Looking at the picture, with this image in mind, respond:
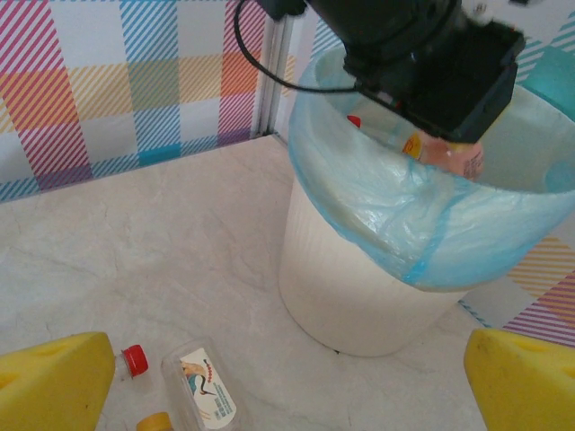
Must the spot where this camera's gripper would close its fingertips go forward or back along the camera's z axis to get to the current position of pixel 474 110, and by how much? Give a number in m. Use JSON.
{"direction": "forward", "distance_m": 0.106}

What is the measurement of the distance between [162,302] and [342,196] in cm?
29.8

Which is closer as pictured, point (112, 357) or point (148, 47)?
point (112, 357)

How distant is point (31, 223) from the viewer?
19.87 inches

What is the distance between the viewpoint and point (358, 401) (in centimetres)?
41.1

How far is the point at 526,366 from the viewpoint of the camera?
0.233 feet

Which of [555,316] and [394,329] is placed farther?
[555,316]

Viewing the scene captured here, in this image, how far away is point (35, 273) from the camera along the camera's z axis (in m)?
0.45

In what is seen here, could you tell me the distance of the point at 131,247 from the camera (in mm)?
507

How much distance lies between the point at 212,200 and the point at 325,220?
1.103 feet

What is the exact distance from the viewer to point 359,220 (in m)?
0.28

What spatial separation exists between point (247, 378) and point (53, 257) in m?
0.31

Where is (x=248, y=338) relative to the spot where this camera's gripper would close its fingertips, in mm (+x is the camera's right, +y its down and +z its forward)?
(-45, 118, 349)

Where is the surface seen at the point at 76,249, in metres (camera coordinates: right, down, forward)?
(-0.287, 0.045, 0.488)

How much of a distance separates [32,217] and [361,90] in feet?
1.67

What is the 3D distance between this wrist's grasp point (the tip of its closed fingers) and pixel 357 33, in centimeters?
14.2

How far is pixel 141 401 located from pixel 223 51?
57.3 centimetres

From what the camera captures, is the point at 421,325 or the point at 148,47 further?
the point at 148,47

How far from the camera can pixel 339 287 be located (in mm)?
359

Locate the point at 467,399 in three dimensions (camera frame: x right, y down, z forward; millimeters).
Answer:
(230, 228, 437)

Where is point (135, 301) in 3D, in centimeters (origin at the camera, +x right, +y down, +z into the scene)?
(-19.0, 10.8, 45.1)

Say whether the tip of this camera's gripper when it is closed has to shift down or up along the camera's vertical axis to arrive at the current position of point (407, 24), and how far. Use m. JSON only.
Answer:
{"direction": "up", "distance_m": 0.125}

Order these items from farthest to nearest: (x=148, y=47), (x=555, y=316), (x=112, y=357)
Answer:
(x=148, y=47) > (x=555, y=316) > (x=112, y=357)

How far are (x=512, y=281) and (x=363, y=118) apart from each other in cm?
30.8

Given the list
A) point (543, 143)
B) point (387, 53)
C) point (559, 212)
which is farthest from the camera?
point (543, 143)

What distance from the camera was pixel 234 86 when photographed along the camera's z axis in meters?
0.72

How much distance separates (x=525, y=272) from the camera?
0.47m
